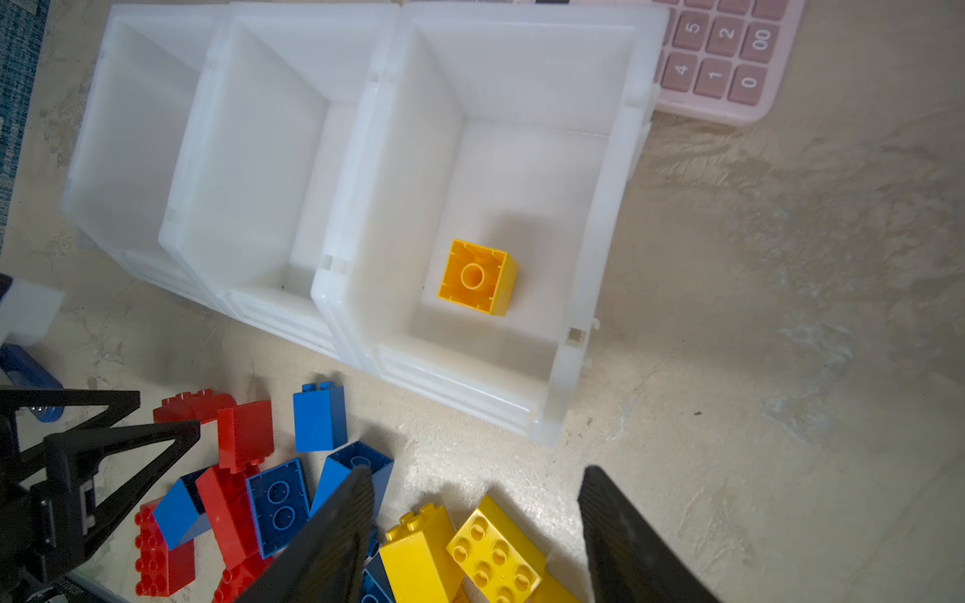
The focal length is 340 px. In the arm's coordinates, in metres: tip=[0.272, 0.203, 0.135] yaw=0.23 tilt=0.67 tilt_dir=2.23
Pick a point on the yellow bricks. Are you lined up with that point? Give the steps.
Yellow bricks: pixel (490, 553)
Where the gripper would land, going straight down: (523, 426)
Error right in the picture ~ -0.024 m
Error up in the picture ~ -0.070 m
Picture right, in the arm's axes = (cos(yaw), sin(yaw)) = (cos(0.23), sin(0.23)) = (0.974, 0.228)
Picture up, in the arm's axes = (-sin(yaw), cos(yaw)) = (-0.228, 0.974)
Move = error right * picture right + error up * picture up = -0.024 * (0.974, 0.228) + (-0.070) * (-0.228, 0.974) = (-0.007, -0.074) m
Goal = tip + move = (0.272, 0.203) + (-0.007, -0.074) = (0.265, 0.129) m
Length of the move = sqrt((-0.007)**2 + (-0.074)**2) = 0.074 m
Lined up (within 0.02 m)? 0.074 >= 0.02, so no
